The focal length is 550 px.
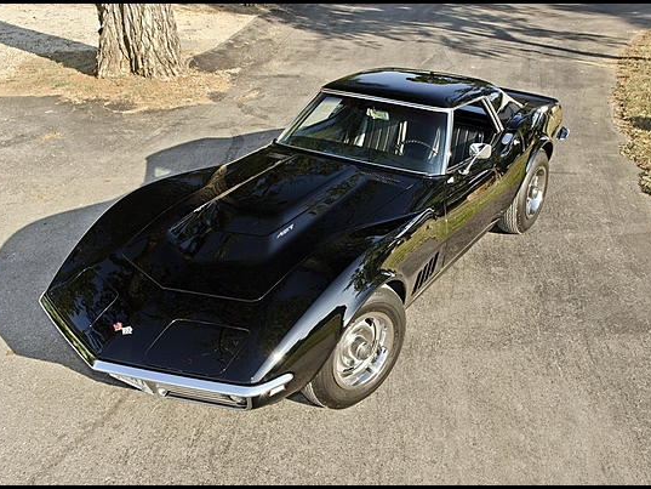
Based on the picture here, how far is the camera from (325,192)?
382 cm

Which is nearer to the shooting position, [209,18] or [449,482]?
[449,482]

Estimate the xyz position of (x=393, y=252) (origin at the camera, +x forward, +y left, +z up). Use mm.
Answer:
(3376, -415, -52)

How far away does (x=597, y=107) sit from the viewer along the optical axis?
907 centimetres

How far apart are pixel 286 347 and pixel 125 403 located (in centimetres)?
126

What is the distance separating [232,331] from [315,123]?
2.28 m

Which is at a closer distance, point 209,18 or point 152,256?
point 152,256

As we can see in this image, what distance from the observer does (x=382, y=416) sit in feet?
10.8

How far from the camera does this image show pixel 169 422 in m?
3.24

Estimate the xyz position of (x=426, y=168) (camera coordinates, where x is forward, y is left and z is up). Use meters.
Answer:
(4.05, -0.74, 0.56)

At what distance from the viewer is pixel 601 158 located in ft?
23.3

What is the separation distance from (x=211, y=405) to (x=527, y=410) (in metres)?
1.86

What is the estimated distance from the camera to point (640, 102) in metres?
9.05

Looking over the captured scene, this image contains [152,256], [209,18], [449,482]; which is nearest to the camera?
[449,482]

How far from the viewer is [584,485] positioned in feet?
9.34

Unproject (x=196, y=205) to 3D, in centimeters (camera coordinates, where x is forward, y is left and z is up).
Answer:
(391, 90, 27)

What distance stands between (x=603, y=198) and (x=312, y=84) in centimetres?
605

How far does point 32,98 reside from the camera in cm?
919

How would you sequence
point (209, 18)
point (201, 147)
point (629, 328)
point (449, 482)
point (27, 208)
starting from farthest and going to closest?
1. point (209, 18)
2. point (201, 147)
3. point (27, 208)
4. point (629, 328)
5. point (449, 482)

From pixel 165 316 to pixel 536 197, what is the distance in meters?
3.93

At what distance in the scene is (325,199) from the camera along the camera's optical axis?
12.3 ft

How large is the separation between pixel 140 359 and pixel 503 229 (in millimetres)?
3600
